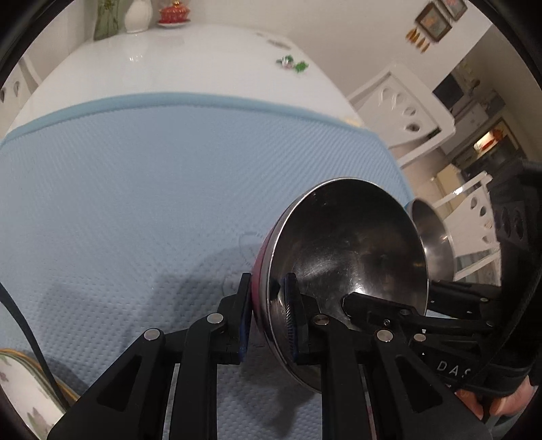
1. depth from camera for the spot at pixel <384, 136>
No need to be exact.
About 55 centimeters.
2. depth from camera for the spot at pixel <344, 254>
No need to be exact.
About 15 centimeters.
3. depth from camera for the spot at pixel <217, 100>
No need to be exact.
About 23 centimeters.
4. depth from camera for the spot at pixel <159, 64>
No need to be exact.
About 26 centimeters.
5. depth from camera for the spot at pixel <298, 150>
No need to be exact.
About 24 centimeters.
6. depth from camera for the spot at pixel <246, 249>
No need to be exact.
About 17 centimeters.
